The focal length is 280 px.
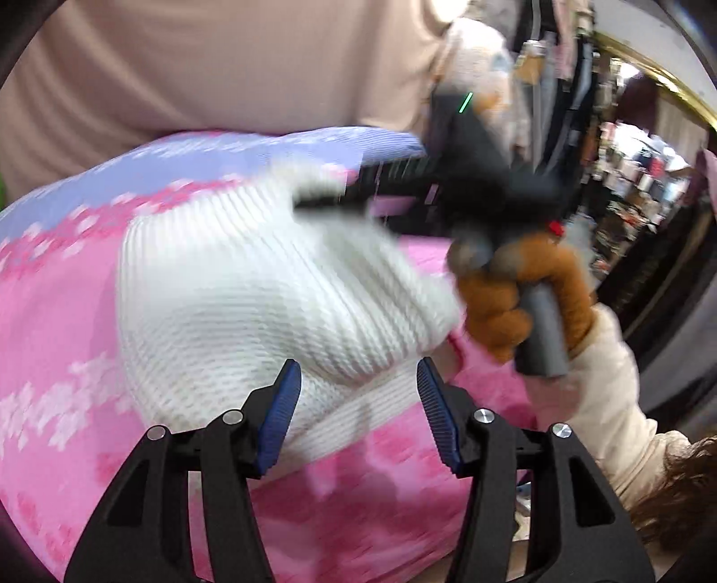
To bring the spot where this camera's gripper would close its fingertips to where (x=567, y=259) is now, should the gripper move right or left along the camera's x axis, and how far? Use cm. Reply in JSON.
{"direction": "right", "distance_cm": 12.7}

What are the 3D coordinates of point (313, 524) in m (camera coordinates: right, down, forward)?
(-0.025, 0.136, 0.118)

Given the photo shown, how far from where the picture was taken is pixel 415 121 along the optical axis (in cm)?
73.1

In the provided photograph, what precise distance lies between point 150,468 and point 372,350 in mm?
119

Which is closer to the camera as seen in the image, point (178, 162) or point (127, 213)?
point (127, 213)

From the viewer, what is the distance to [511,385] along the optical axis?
228mm

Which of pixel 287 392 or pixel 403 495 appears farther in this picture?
pixel 403 495

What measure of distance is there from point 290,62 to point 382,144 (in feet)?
0.995

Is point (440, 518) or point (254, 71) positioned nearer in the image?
point (440, 518)

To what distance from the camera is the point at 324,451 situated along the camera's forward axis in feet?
0.500

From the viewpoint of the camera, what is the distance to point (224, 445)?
0.199ft

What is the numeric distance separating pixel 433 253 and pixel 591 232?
5.445 m

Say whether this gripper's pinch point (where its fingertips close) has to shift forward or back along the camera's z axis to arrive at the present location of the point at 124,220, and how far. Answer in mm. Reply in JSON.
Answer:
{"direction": "forward", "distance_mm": 122}

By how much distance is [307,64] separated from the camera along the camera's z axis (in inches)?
18.13

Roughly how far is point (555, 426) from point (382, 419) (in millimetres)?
135

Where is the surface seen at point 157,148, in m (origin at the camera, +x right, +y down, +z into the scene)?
(-0.369, -0.267, 0.362)

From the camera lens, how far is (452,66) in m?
0.567

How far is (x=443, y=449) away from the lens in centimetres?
7.3

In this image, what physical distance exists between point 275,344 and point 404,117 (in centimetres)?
79.9

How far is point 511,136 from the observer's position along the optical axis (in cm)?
58.9

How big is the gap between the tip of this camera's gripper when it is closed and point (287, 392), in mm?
41

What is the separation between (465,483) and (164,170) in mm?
554

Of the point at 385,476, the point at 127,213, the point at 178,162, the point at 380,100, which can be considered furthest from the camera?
the point at 380,100

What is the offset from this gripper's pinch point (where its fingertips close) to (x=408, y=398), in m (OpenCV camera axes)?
(0.039, 0.044, 0.064)

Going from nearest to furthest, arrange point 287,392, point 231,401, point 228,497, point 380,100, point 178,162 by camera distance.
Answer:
point 228,497 → point 287,392 → point 231,401 → point 178,162 → point 380,100

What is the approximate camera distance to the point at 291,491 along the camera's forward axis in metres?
0.131

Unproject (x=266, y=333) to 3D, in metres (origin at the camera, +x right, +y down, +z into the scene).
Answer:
(-0.050, 0.023, 0.148)
